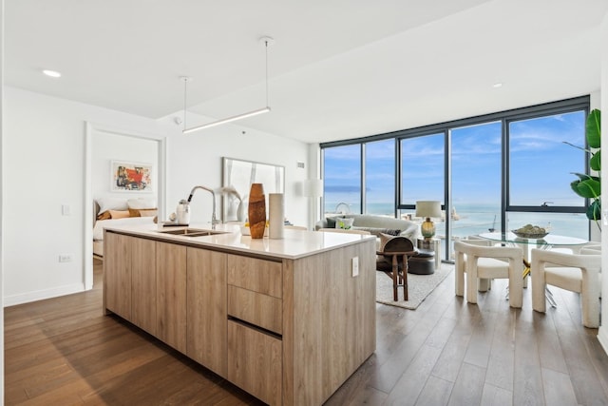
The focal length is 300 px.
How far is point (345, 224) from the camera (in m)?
5.863
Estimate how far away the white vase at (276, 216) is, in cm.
210.9
